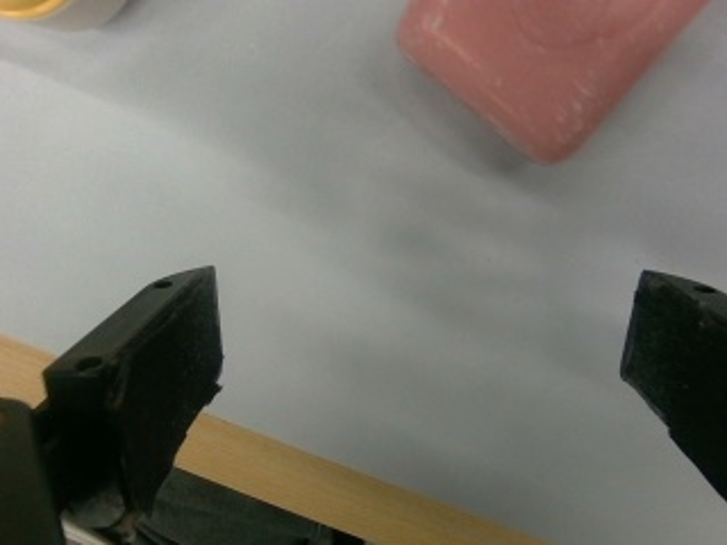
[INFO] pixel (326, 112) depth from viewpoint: 14 centimetres
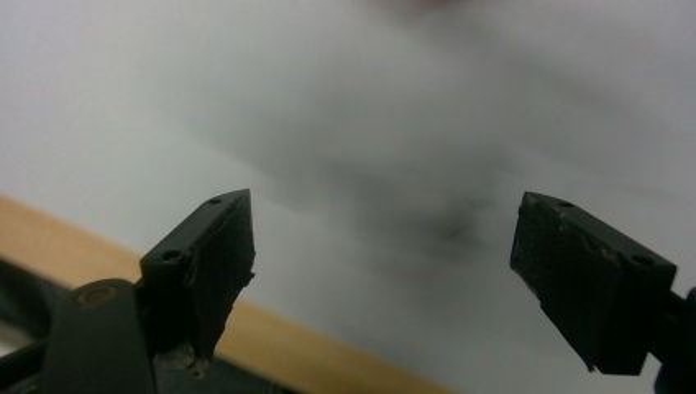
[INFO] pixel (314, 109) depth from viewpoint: 12 centimetres
